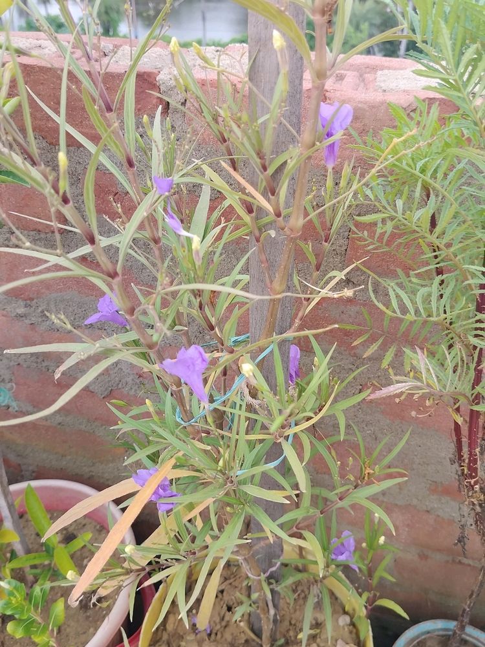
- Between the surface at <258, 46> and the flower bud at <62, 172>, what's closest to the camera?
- The flower bud at <62, 172>
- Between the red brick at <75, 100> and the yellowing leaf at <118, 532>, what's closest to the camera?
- The yellowing leaf
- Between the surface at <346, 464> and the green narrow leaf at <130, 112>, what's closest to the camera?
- The green narrow leaf at <130, 112>
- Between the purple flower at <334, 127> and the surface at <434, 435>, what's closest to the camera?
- The purple flower at <334, 127>
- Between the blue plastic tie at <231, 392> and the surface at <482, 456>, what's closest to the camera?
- The blue plastic tie at <231, 392>
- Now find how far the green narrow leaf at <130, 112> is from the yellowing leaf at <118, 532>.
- About 0.434 metres
